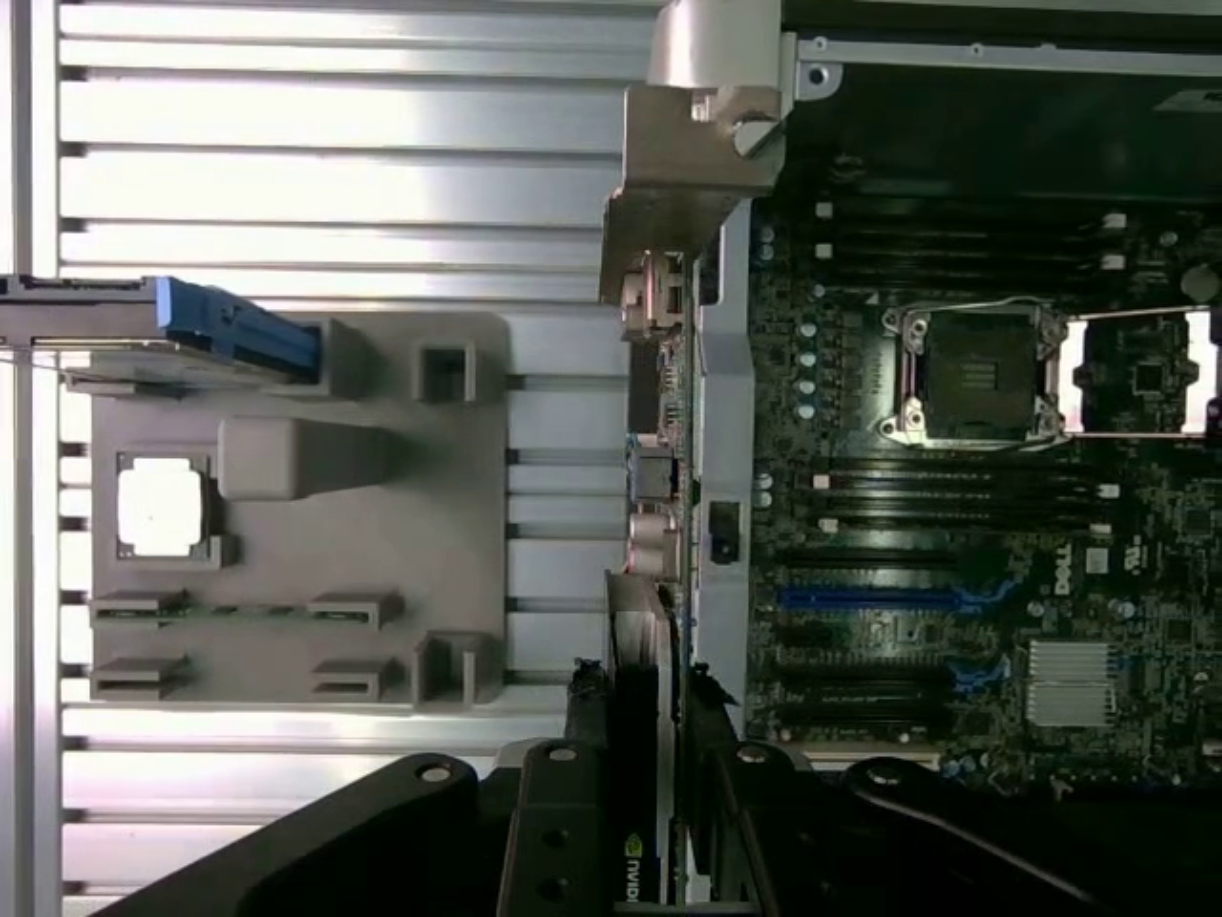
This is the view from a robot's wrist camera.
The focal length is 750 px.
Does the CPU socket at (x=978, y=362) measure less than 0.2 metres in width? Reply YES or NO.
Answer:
YES
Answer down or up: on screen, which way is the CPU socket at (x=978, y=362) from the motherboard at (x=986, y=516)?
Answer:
Up
